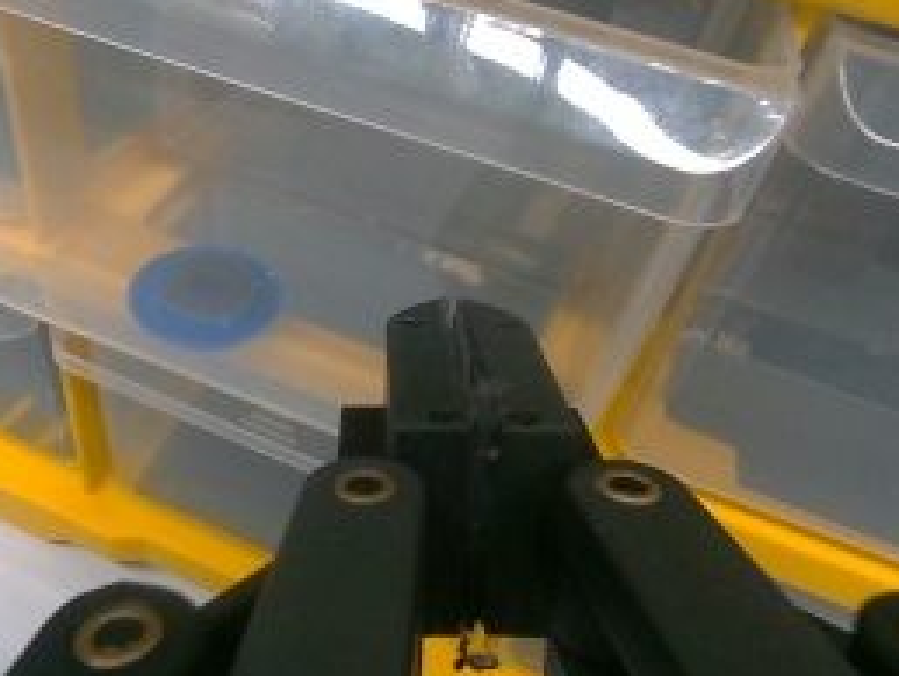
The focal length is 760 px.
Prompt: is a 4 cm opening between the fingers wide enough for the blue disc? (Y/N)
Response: Y

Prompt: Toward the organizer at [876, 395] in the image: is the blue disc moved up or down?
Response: down

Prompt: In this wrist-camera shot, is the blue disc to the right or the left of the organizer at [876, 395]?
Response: left

